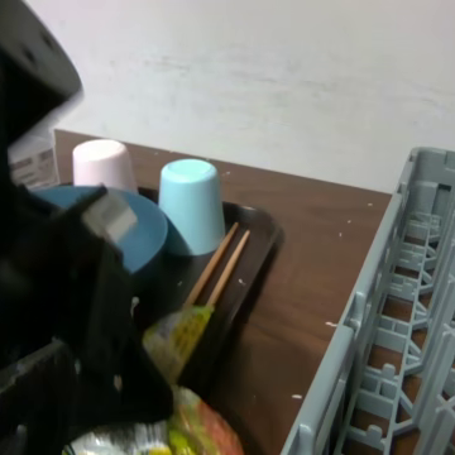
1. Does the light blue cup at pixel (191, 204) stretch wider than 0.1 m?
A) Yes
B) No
B)
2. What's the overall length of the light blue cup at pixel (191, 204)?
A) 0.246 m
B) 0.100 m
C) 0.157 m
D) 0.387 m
B)
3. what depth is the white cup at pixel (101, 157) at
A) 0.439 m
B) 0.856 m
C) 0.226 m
A)
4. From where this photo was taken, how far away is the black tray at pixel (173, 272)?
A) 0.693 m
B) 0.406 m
B)
